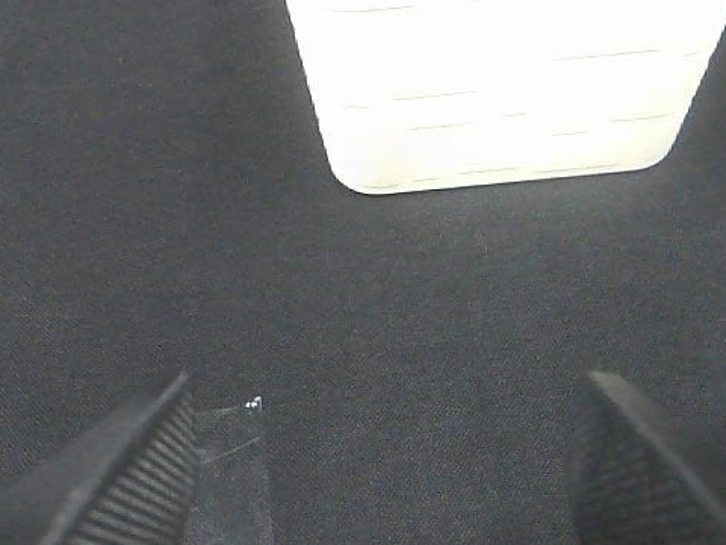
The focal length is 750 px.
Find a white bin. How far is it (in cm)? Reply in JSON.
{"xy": [501, 47], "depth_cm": 37.0}
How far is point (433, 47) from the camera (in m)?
0.367
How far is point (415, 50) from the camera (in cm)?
36.8
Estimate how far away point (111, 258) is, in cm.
44.4
